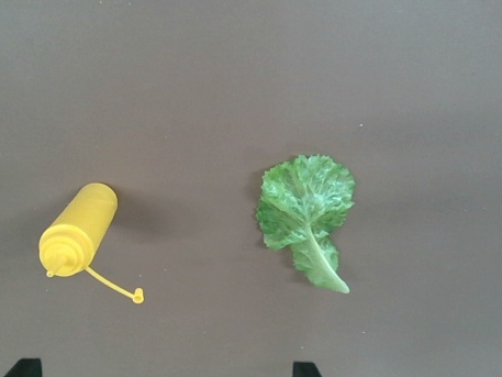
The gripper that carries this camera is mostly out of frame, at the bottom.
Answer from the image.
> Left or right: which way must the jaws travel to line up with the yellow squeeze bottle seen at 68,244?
left
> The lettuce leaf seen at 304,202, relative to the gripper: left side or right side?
right
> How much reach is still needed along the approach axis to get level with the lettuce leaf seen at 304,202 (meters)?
0.326
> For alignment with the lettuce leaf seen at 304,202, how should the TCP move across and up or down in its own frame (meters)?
right by 0.134, up by 0.037
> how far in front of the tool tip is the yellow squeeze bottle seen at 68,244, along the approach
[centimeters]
19.6
